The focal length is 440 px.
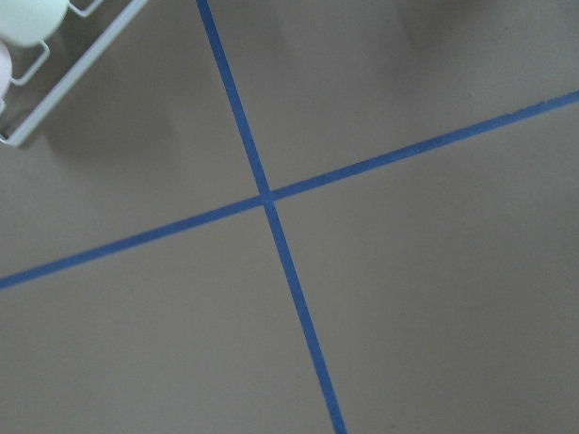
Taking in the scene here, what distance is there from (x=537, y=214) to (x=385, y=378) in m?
0.202

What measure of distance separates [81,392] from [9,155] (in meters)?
0.229

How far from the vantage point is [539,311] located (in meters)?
0.391

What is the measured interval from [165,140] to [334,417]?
0.968ft

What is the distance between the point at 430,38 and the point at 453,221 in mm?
172

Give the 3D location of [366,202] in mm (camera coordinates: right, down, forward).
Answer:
(70, -13, 400)

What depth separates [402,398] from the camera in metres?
0.390

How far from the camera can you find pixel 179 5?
415mm

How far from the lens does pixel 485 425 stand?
0.387 meters

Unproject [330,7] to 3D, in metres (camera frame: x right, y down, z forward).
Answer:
(0.039, -0.197, 0.413)

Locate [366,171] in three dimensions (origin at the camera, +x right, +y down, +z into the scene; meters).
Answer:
(0.071, -0.041, 0.402)

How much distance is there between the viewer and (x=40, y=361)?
0.397m

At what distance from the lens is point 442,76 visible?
406mm

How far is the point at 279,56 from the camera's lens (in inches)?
16.15

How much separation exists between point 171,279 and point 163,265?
0.014 m

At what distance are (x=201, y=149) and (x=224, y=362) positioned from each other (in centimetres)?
19.6

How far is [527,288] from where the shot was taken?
39.2cm

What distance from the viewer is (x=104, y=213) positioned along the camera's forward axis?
0.404 metres
